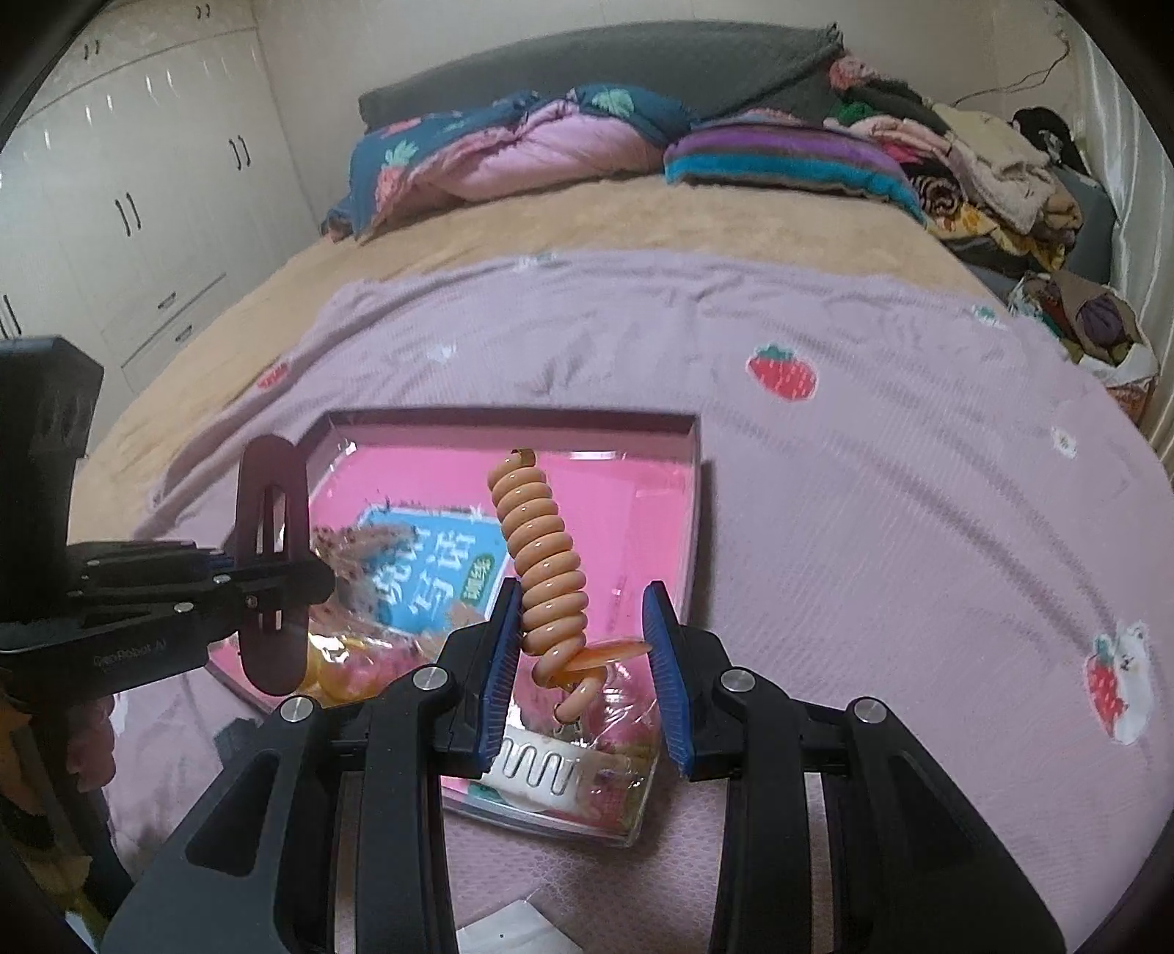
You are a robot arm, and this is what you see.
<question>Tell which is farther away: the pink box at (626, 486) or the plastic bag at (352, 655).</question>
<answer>the pink box</answer>
